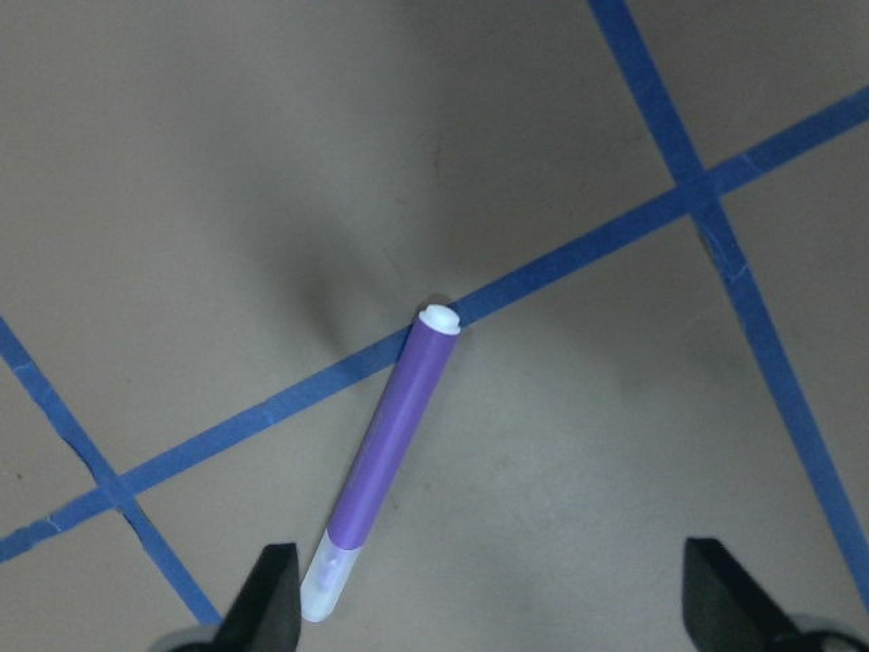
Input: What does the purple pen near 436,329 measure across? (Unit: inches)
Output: I'd estimate 0.6 inches.
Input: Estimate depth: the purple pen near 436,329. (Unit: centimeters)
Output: Estimated at 21.0 centimeters.
